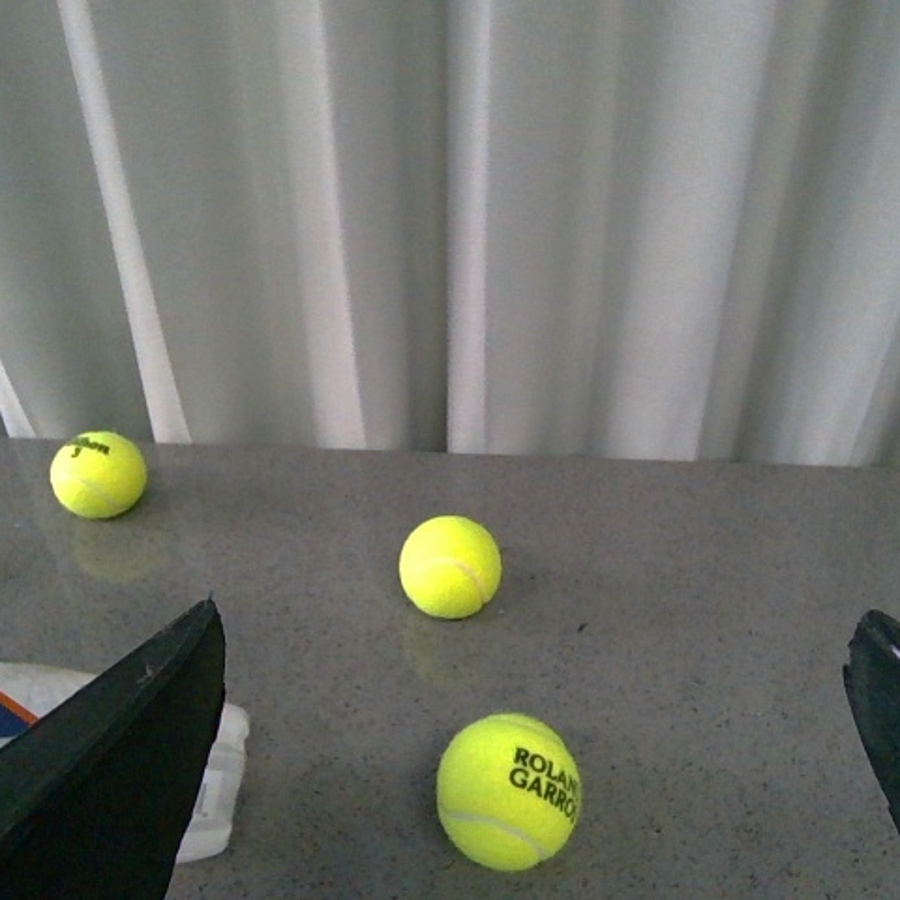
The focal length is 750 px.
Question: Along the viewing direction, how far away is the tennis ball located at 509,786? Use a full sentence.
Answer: The camera's distance to the tennis ball located at 509,786 comes out to 33.1 centimetres.

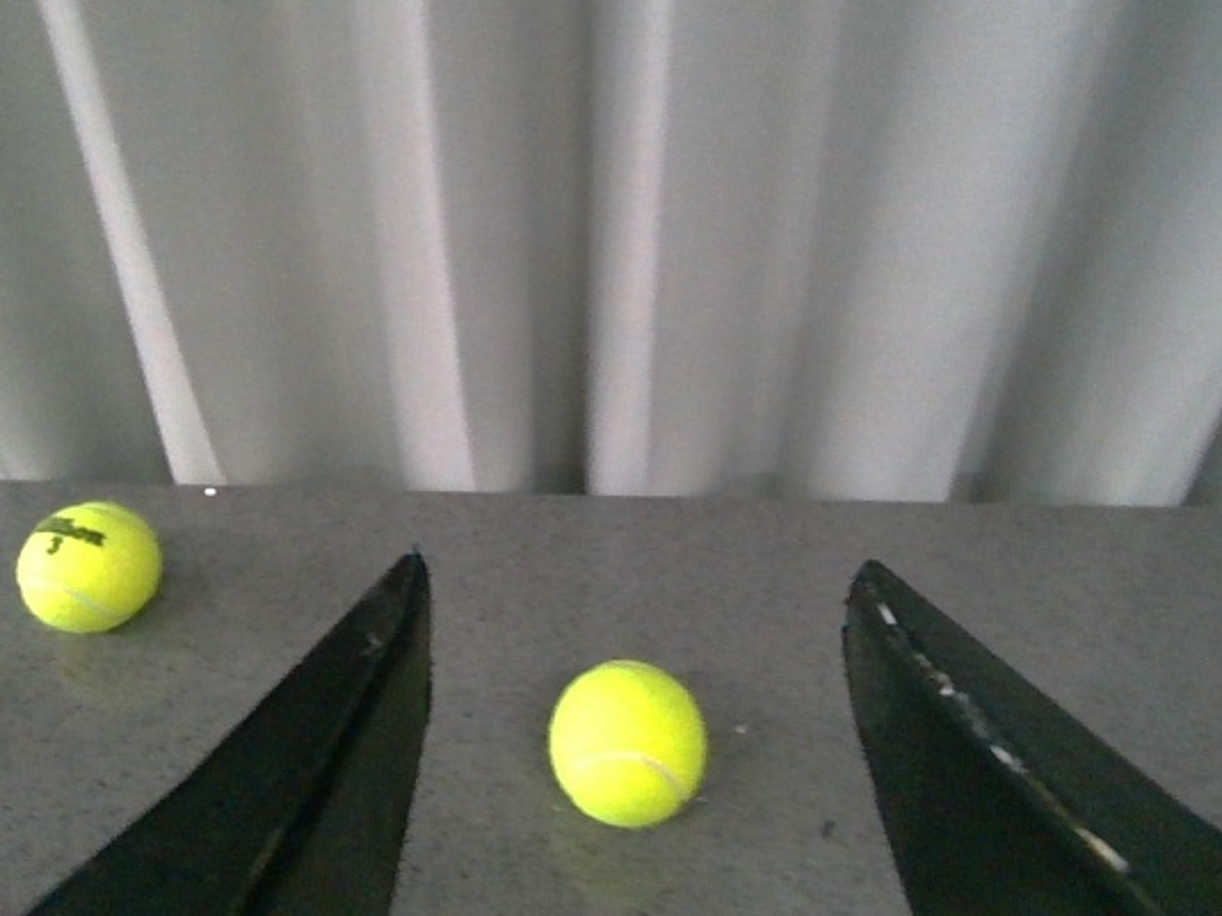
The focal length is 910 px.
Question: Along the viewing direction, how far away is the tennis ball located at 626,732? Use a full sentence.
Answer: The camera's distance to the tennis ball located at 626,732 comes out to 37.5 centimetres.

